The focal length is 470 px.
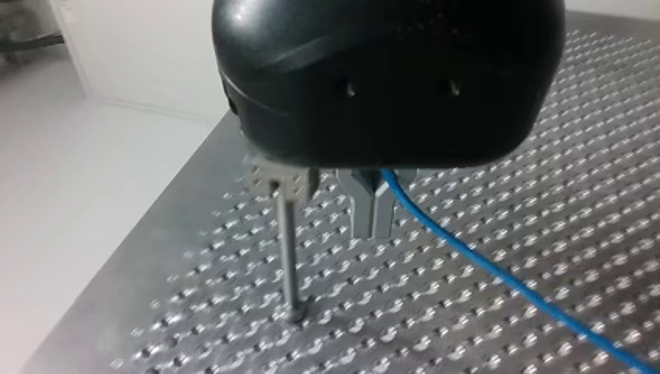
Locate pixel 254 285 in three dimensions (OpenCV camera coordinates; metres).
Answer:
(-0.052, 0.058, 0.310)

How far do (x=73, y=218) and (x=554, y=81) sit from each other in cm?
124.0

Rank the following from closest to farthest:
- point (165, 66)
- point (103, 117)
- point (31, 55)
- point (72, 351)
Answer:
point (72, 351) → point (165, 66) → point (103, 117) → point (31, 55)

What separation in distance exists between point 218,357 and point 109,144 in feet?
4.689

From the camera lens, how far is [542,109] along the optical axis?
0.452m

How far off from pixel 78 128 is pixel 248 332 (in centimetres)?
154.5

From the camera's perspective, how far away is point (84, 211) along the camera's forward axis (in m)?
1.310

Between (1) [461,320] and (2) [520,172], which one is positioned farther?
(2) [520,172]

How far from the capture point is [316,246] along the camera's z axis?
33.0 centimetres

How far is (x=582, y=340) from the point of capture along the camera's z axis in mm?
282

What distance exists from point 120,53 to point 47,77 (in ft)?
1.637

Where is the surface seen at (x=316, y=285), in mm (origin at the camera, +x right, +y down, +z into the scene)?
(-11, 57, 307)

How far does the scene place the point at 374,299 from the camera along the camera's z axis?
0.983 ft

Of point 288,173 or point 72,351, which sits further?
point 72,351

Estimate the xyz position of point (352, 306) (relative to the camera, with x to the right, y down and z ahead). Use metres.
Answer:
(0.012, 0.068, 0.297)

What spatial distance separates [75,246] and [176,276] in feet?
3.516

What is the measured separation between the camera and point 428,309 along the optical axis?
296 millimetres

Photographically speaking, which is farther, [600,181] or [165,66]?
[165,66]

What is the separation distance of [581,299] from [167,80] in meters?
1.474

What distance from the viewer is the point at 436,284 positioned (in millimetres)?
309

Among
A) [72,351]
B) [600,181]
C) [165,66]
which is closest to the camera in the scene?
[72,351]

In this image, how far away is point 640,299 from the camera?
0.306 metres

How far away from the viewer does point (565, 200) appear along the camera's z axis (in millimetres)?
368
